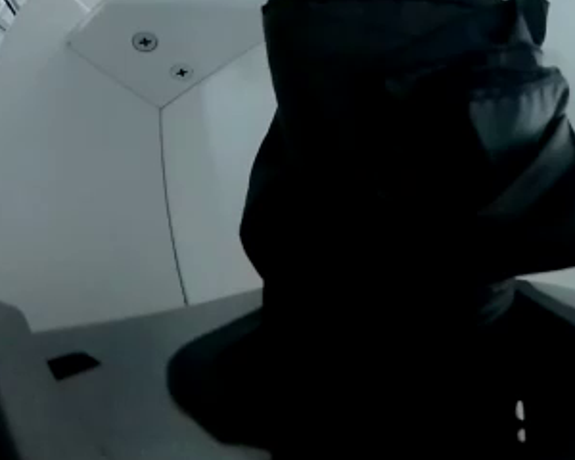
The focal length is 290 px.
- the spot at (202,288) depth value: 168mm.
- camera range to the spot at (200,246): 171mm.
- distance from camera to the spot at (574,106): 77mm.
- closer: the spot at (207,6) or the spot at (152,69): The spot at (207,6).
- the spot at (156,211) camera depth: 178mm.
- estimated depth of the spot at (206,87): 185mm.
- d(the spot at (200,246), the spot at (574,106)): 204mm.
